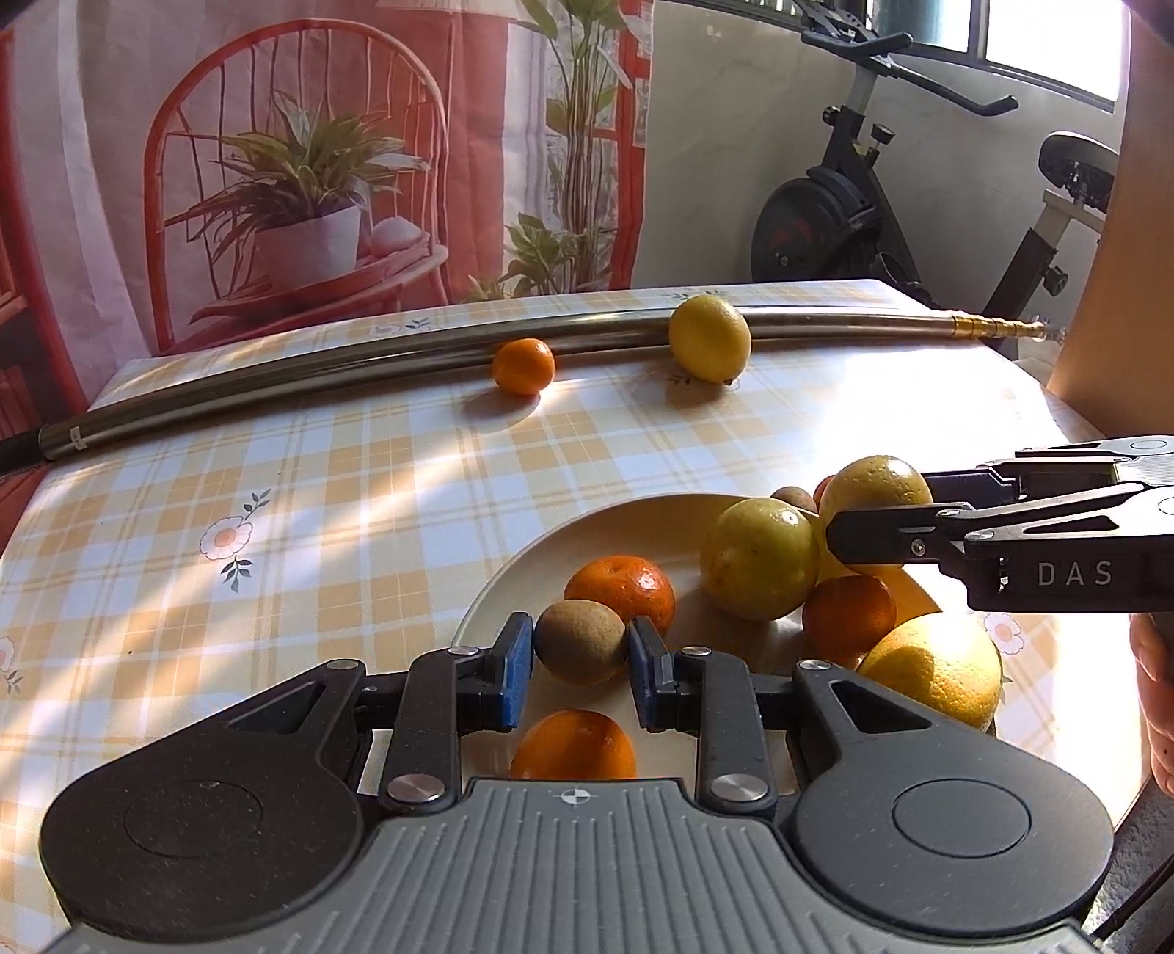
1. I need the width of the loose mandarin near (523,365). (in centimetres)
Just about 3.9 centimetres.
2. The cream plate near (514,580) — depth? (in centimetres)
Approximately 19.6 centimetres.
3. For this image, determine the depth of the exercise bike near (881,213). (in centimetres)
Around 95.4 centimetres.
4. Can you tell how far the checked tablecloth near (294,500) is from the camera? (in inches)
10.3 inches, roughly.
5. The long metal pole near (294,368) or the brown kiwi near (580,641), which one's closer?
Pretty sure it's the brown kiwi.
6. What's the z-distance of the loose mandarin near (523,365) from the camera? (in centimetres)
Estimated at 32.3 centimetres.
